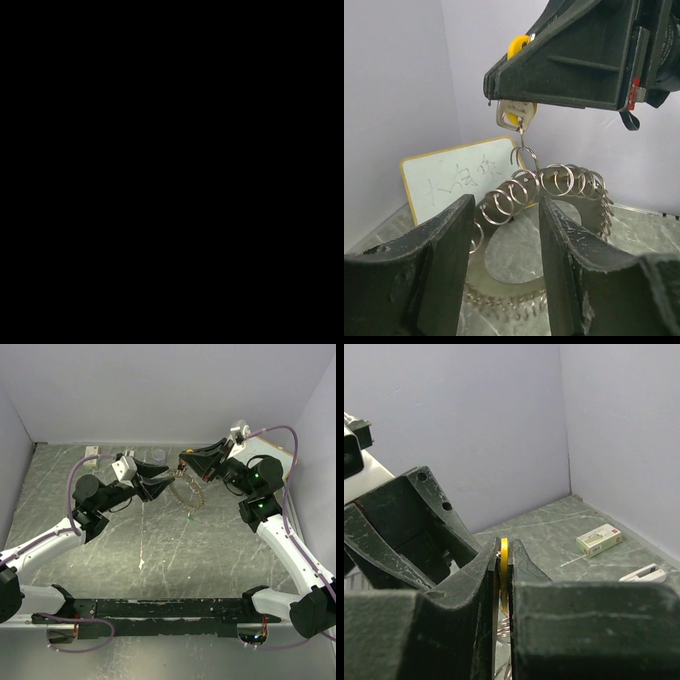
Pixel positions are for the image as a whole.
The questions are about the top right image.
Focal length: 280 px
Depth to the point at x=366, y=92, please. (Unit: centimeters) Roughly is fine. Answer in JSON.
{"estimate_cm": 59}
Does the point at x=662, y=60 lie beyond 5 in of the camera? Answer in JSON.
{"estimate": true}
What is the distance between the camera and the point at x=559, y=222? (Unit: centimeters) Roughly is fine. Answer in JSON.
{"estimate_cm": 11}
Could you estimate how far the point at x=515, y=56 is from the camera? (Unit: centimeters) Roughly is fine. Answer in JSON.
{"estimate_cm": 14}
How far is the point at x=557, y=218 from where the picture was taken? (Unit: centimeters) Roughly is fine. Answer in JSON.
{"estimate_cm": 12}
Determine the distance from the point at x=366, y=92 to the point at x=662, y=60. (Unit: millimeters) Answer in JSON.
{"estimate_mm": 587}
